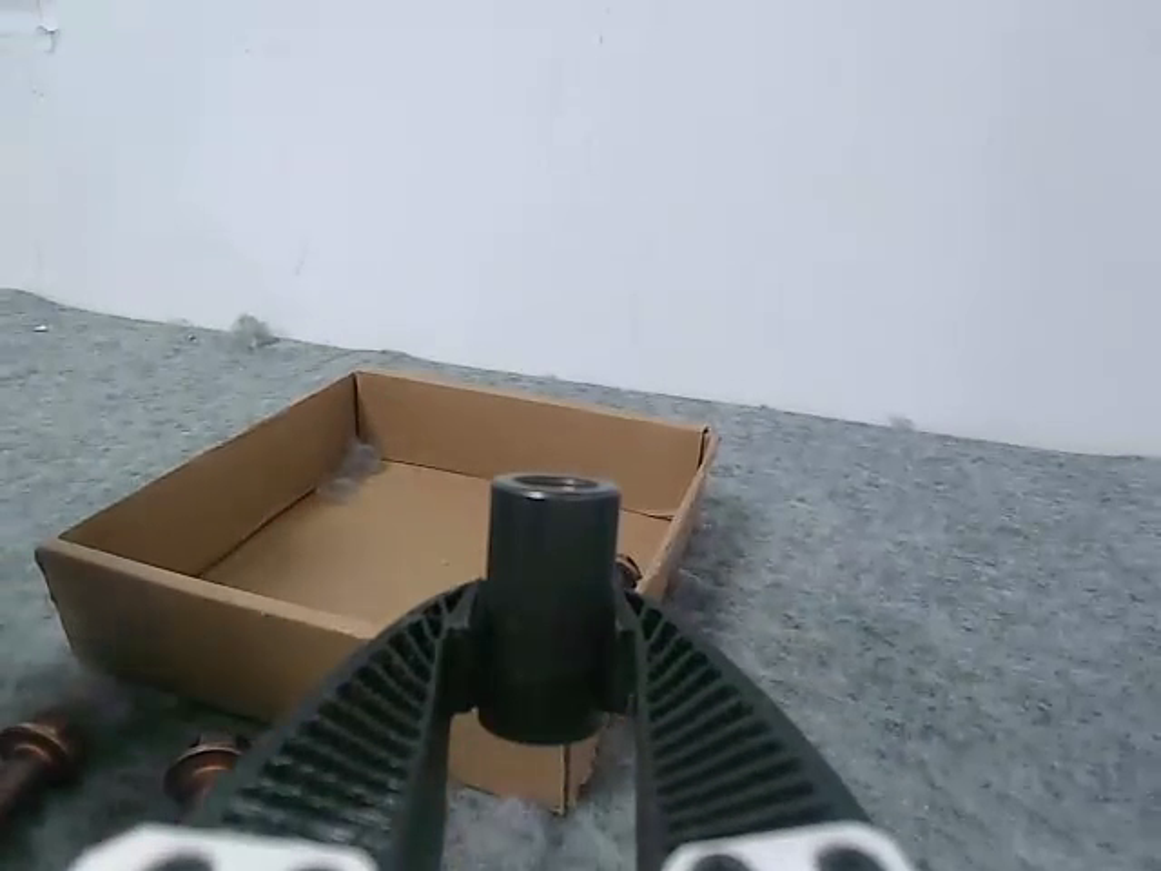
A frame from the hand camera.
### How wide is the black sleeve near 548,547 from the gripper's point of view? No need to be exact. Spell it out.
Two centimetres.

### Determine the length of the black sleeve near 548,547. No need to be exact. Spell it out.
Four centimetres.

